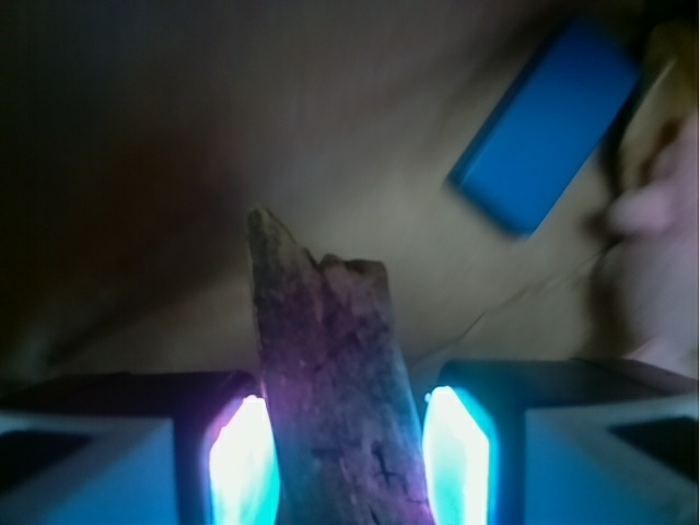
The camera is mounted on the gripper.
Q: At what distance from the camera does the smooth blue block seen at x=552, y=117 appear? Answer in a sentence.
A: The smooth blue block seen at x=552, y=117 sits 9.9 cm from the camera.
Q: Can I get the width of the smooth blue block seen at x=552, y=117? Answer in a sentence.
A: From the image, the width of the smooth blue block seen at x=552, y=117 is estimated at 3.0 cm.
